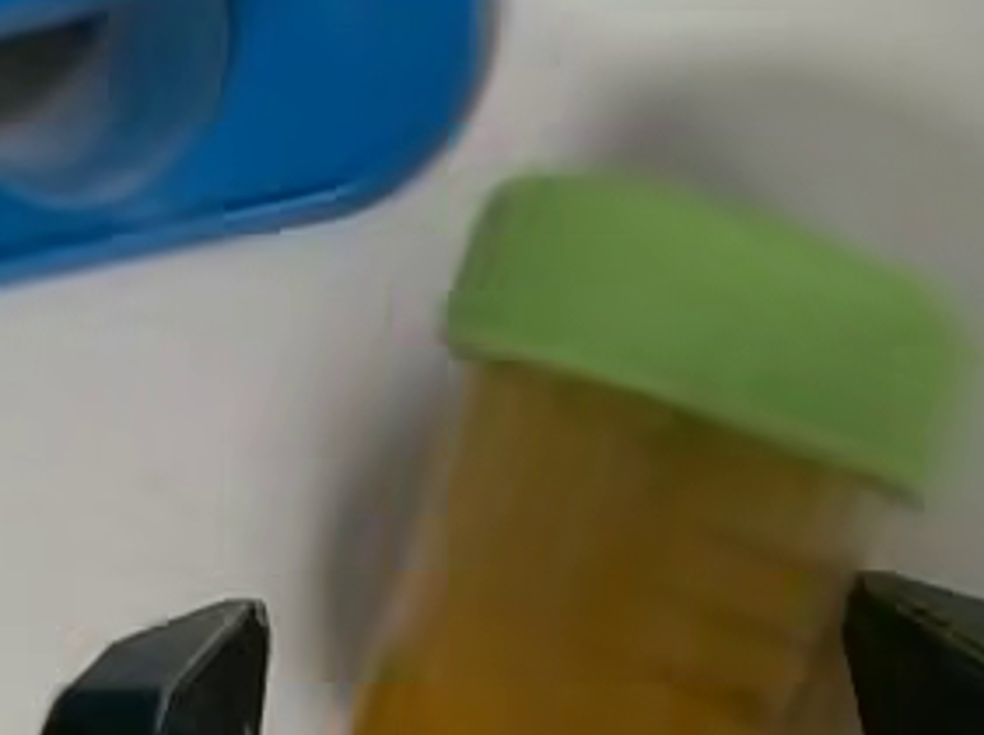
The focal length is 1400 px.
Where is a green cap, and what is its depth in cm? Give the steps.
Position in the image: (709, 306)
Edge pixels: (475, 241), (963, 393)
Size in pixels = √((963 − 475)² + (393 − 241)²) = 511 px
Actual size ≈ 3.3 cm
Distance from the camera = focal length × actual size ÷ size in pixels = 1400 × 3.3 ÷ 511 = 9.0 cm
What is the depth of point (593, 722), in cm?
8.9
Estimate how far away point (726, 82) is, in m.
0.110
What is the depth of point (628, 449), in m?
0.087
